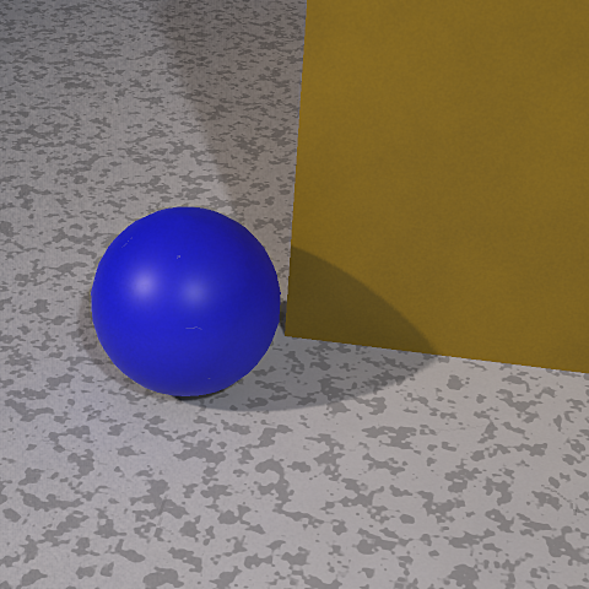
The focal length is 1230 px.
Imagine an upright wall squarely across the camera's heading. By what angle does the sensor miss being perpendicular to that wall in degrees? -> 59°
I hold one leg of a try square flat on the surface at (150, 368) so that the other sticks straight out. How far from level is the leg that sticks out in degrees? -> 14°
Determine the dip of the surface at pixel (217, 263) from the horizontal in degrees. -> 37°
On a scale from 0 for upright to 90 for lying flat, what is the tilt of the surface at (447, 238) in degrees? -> 0°
